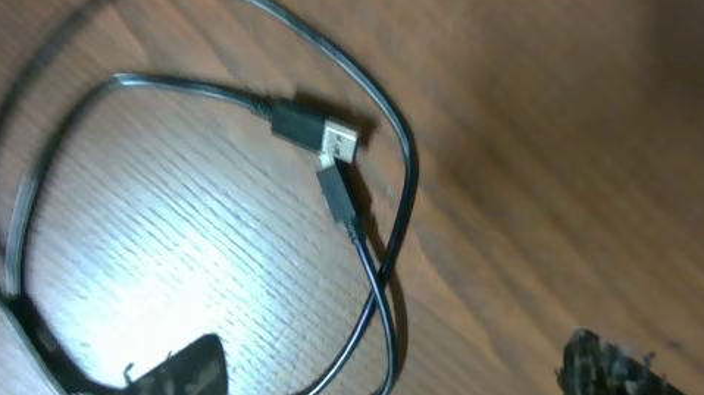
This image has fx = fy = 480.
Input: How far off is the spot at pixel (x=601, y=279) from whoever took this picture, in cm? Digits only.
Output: 17.9
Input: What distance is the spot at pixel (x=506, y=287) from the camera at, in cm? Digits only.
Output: 18.3
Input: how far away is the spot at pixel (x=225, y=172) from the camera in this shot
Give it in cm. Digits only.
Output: 18.8
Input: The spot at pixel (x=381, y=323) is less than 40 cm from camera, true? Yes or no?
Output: Yes
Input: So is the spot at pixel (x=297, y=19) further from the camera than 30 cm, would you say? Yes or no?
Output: No
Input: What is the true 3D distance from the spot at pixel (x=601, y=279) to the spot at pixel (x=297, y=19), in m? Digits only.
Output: 0.152
